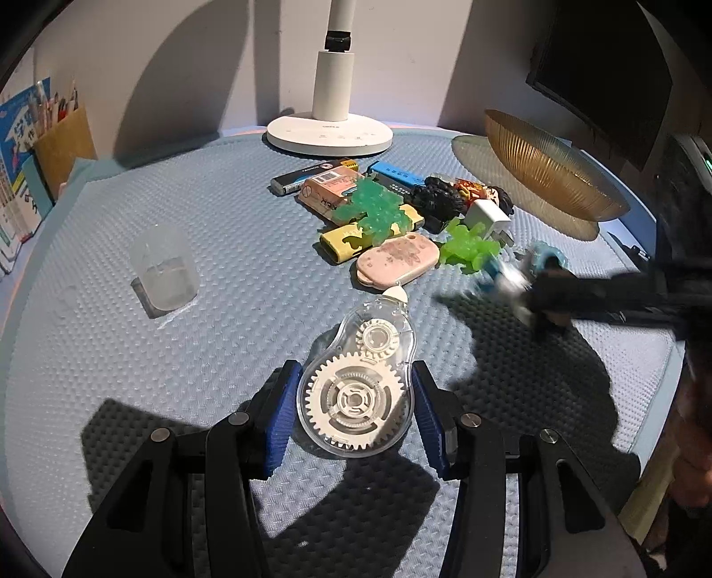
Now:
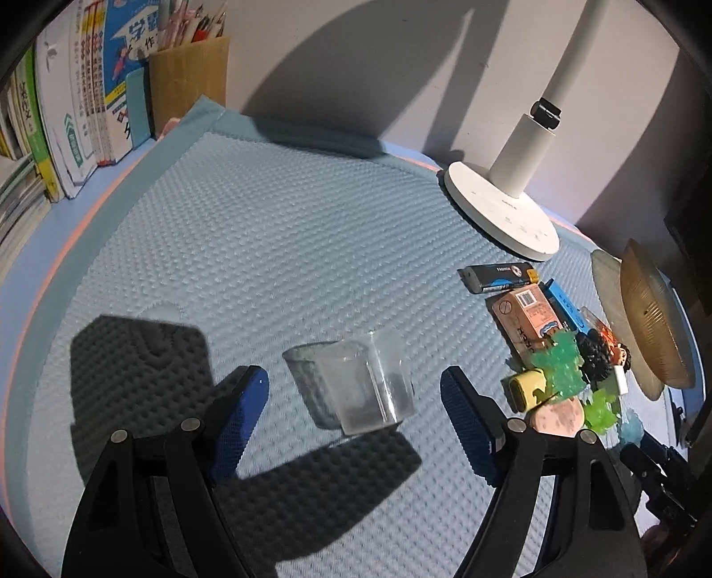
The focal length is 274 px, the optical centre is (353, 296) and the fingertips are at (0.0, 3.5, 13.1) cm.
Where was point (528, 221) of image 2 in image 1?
[350, 130]
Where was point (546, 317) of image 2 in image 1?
[352, 183]
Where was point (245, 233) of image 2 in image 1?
[111, 229]
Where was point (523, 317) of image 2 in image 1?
[322, 190]
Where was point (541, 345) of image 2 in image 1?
[344, 202]
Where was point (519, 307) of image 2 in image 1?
[316, 185]
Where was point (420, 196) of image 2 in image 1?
[240, 153]
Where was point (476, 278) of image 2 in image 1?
[277, 183]
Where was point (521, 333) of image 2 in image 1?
[325, 202]
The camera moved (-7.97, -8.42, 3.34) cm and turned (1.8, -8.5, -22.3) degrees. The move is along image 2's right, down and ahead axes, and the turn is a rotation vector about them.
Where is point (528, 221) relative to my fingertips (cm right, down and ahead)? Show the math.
Same point in image 1: (350, 130)
Lens distortion: too large to triangulate
Estimated depth ≈ 24.8 cm
Right of the camera ≈ 19.4 cm
Down from the camera ≈ -8.3 cm
From the fingertips = (right, down, depth) - fingertips = (19.4, -8.3, 24.8) - (0.0, 3.5, 13.1) = (19.4, -11.8, 11.7) cm
If I closed now, would that point be between the fingertips? no
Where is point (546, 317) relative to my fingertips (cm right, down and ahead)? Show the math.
Same point in image 1: (352, 183)
Lens distortion: too large to triangulate
Estimated depth ≈ 16.2 cm
Right of the camera ≈ 14.0 cm
Down from the camera ≈ 1.5 cm
From the fingertips = (right, down, depth) - fingertips = (14.0, 1.5, 16.2) - (0.0, 3.5, 13.1) = (14.0, -2.0, 3.1) cm
If I closed now, would that point be between the fingertips? no
